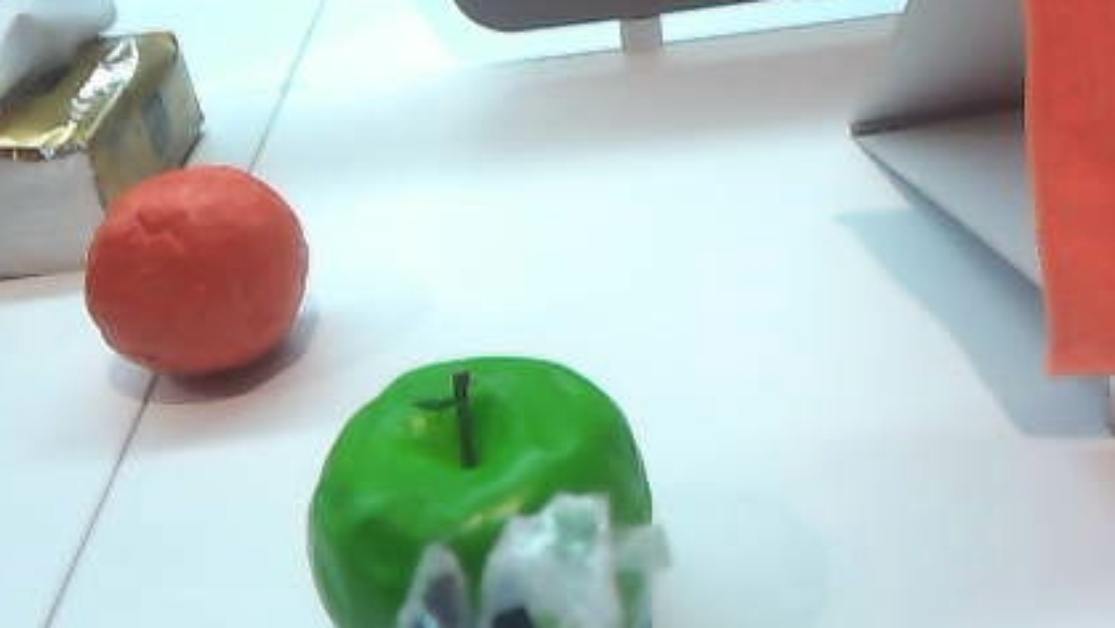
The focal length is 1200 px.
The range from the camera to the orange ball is 39 cm.
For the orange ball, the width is 7 cm.
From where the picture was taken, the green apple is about 28 cm away.
